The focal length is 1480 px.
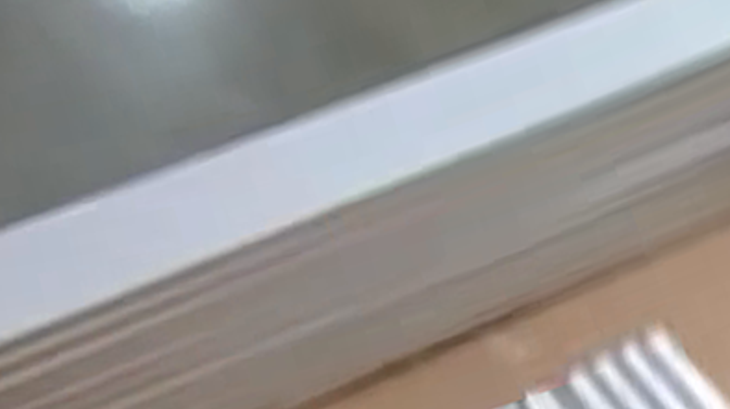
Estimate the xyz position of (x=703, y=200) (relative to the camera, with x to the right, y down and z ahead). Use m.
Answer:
(0.190, -0.002, 0.828)

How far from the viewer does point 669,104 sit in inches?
28.09

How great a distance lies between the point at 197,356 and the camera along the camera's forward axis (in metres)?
0.671

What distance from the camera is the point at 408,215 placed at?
66.9 centimetres

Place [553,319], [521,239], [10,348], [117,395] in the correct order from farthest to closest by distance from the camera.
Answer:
[553,319] → [521,239] → [117,395] → [10,348]

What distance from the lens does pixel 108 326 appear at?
2.001ft

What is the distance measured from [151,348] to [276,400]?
4.35 inches

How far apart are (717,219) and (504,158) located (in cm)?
23.4

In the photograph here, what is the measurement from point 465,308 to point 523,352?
0.071 meters

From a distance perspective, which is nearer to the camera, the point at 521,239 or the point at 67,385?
the point at 67,385

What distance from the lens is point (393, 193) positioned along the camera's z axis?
654 mm

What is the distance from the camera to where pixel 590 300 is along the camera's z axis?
2.721 ft

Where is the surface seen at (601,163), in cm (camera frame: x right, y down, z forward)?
(11.5, -2.0, 71.9)

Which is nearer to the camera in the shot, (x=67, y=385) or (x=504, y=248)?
(x=67, y=385)

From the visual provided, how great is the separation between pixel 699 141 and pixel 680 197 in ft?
0.154

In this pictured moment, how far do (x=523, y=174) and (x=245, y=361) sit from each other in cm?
15.7

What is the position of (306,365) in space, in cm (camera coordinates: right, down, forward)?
(-2.8, 7.8, 73.0)

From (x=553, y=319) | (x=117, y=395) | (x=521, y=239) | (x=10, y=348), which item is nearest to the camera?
(x=10, y=348)

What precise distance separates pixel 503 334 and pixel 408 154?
0.184m

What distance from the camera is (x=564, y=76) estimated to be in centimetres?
68.3

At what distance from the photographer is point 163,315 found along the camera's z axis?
0.629 metres

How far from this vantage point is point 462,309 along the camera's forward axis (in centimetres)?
76.6

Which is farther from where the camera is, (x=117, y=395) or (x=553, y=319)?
(x=553, y=319)
